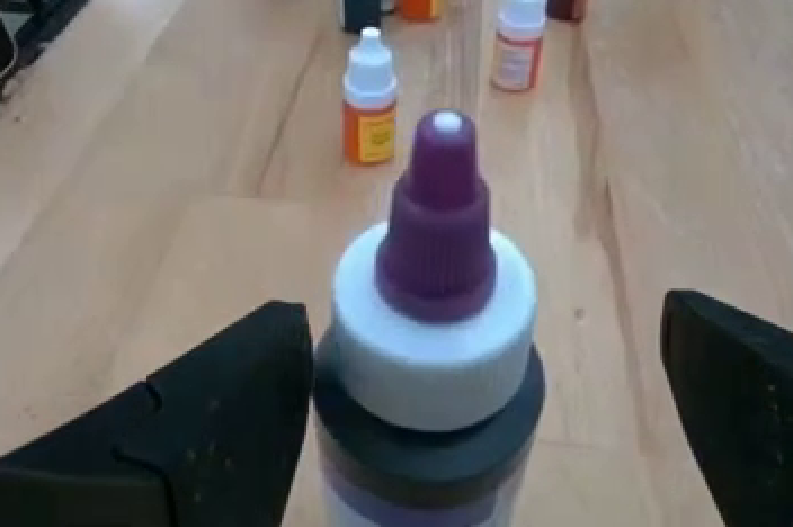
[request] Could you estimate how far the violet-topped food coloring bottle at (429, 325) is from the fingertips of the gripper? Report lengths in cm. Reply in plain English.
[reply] Straight-line range from the fingertips to the violet-topped food coloring bottle at (429, 325): 2.0 centimetres.
